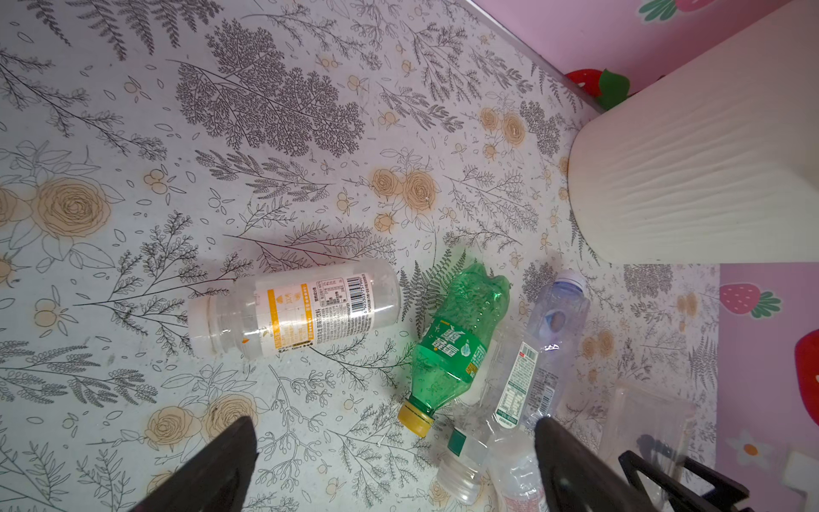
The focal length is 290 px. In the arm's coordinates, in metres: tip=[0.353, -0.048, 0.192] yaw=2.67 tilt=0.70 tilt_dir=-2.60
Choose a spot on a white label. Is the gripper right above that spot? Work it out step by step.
White label: pixel (510, 406)
Going straight down, the gripper lands at: (313, 351)
Gap right in the picture ≈ 0.178 m
Gap up in the picture ≈ -0.053 m
Picture right, in the arm's axes = (cos(yaw), sin(yaw)) = (cos(2.67), sin(2.67)) = (-0.891, 0.454)
Picture up, in the arm's axes = (-sin(yaw), cos(yaw)) = (-0.454, -0.891)
Move = gap right · picture right + gap up · picture up = 0.178 · (-0.891, 0.454) + (-0.053) · (-0.454, -0.891) = (-0.135, 0.128) m
New position = tip + move = (0.353, -0.048) + (-0.135, 0.128) = (0.218, 0.080) m
Length of the move = √((-0.135)² + 0.128²) = 0.186 m
Lined up (within 0.02 m)? 0.186 ≥ 0.02, so no
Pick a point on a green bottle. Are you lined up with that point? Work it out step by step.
Green bottle: pixel (450, 350)
Going straight down, the gripper lands at: (313, 351)
Gap right in the picture ≈ 0.110 m
Gap up in the picture ≈ 0.000 m
Picture right, in the arm's axes = (cos(yaw), sin(yaw)) = (cos(2.67), sin(2.67)) = (-0.891, 0.454)
Picture up, in the arm's axes = (-sin(yaw), cos(yaw)) = (-0.454, -0.891)
Move = gap right · picture right + gap up · picture up = 0.110 · (-0.891, 0.454) + 0.000 · (-0.454, -0.891) = (-0.098, 0.050) m
New position = tip + move = (0.353, -0.048) + (-0.098, 0.050) = (0.255, 0.002) m
Length of the move = √((-0.098)² + 0.050²) = 0.110 m
Lined up (within 0.02 m)? 0.110 ≥ 0.02, so no
